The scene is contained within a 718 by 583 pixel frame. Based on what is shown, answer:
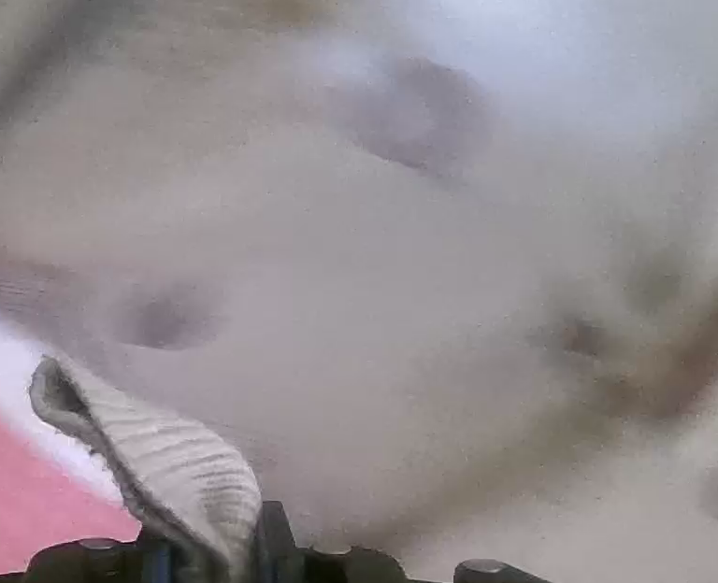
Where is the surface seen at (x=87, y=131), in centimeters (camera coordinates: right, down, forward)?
(-15.7, -9.8, 38.4)

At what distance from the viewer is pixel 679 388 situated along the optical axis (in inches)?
18.61

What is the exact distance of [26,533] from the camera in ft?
1.147

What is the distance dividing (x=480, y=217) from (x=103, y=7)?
277mm

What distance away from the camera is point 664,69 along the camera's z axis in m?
0.441

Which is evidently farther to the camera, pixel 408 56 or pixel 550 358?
pixel 550 358

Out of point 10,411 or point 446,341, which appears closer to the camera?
point 10,411

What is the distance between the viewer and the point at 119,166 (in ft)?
1.355

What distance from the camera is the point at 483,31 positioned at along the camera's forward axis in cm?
42.6

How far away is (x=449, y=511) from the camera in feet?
1.840

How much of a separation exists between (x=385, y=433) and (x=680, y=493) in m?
0.290

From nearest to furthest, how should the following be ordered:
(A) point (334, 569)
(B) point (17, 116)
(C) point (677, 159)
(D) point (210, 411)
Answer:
(A) point (334, 569) < (B) point (17, 116) < (C) point (677, 159) < (D) point (210, 411)

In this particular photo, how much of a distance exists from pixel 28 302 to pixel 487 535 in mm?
423

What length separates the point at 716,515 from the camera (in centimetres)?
58.4

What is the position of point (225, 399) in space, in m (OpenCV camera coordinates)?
(-0.102, 0.083, 0.526)

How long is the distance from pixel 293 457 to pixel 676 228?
34.9 cm

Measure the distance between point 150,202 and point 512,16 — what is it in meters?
0.269

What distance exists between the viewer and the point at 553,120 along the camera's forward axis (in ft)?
1.482

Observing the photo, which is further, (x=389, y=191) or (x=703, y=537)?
(x=703, y=537)

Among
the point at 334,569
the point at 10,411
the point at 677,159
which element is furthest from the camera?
the point at 677,159

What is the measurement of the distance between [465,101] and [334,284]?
157mm

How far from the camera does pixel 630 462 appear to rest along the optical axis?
0.556 metres

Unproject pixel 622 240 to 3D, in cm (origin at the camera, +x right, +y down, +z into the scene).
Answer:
(19.4, -3.9, 48.5)
